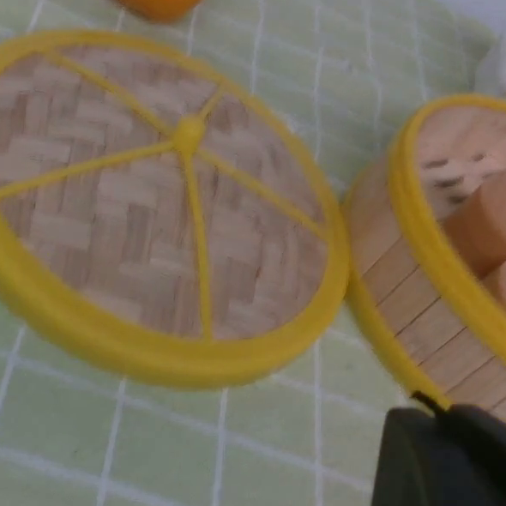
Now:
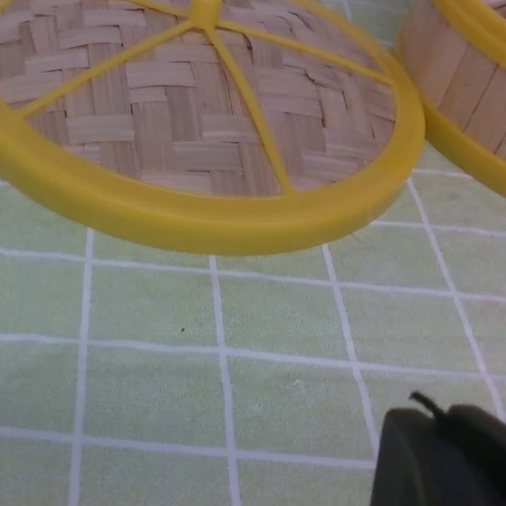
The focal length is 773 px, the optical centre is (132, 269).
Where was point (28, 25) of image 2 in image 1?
[26, 97]
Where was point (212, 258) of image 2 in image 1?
[123, 382]
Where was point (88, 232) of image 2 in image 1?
[21, 327]
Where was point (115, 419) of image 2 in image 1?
out of view
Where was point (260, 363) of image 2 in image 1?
[133, 499]
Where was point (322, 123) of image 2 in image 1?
[256, 273]
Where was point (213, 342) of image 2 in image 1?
[99, 472]
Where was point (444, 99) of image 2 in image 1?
[371, 274]
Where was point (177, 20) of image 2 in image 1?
[161, 137]
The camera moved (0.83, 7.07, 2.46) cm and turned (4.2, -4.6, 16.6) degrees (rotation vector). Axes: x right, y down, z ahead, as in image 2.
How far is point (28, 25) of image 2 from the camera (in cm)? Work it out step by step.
In image 1: (26, 97)
Lens distortion: small
Without the rotation = (26, 97) rotated by (-4.2, 4.6, -16.6) degrees = (53, 184)
Shift in y = 184 - 25 = 159 px
Pixels from centre = 184 - 269 = -85 px
Depth = (focal length * move down - pixels from centre * move ahead) / shift = (773 * 7.07 - (-85) * 2.46) / 159 = (5465.11 - (-209.1)) / 159 = 5674.21 / 159 = 35.7 cm
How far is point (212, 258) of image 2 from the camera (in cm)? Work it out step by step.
In image 1: (123, 382)
Lens distortion: small
Without the rotation = (123, 382) rotated by (-4.2, 4.6, -16.6) degrees = (226, 429)
Shift in y = 429 - 258 = 171 px
Pixels from centre = 429 - 269 = 160 px
Depth = (focal length * move down - pixels from centre * move ahead) / shift = (773 * 7.07 - 160 * 2.46) / 171 = (5465.11 - 393.6) / 171 = 5071.51 / 171 = 29.7 cm
